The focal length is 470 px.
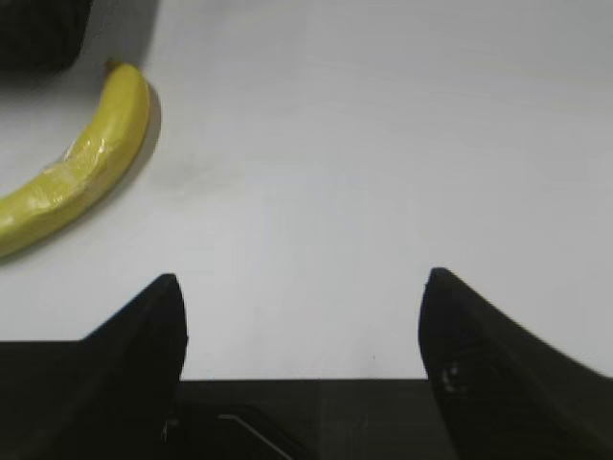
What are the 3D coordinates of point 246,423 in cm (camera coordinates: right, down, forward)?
(-3.7, 12.7, 28.5)

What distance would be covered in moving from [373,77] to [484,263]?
161mm

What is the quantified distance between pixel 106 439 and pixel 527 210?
308mm

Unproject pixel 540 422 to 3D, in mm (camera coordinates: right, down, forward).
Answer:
(33, 29, 67)

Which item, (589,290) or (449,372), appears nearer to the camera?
(449,372)

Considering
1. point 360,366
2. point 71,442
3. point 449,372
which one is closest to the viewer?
point 71,442

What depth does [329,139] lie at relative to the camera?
1.144ft

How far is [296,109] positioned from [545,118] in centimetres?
18.2

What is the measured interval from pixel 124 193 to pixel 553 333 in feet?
0.995

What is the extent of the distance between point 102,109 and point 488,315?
30.9 cm

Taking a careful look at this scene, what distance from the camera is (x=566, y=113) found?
34.3 centimetres

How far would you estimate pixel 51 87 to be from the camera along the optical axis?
0.377m

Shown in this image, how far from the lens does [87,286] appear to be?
320 mm

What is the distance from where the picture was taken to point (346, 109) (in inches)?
14.01

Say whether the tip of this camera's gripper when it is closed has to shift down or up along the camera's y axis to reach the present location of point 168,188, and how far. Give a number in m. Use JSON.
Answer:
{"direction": "up", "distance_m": 0.043}

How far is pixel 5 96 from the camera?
376mm

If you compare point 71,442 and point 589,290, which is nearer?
point 71,442

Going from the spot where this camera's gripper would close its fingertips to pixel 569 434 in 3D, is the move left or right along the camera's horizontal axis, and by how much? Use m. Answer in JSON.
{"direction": "right", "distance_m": 0.034}

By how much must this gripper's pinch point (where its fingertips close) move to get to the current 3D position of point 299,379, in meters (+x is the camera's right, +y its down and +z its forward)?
(-0.005, 0.079, 0.172)

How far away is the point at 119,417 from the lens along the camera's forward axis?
8.1cm

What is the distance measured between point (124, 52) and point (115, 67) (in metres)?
0.042

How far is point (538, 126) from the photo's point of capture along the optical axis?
0.341 meters

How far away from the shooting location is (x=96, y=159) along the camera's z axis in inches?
12.34

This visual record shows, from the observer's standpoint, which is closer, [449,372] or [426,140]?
[449,372]

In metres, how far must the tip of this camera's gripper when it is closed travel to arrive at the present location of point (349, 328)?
0.190

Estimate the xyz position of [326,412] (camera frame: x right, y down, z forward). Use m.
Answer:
(0.010, 0.120, 0.284)

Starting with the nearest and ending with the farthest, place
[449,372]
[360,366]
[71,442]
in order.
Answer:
[71,442], [449,372], [360,366]
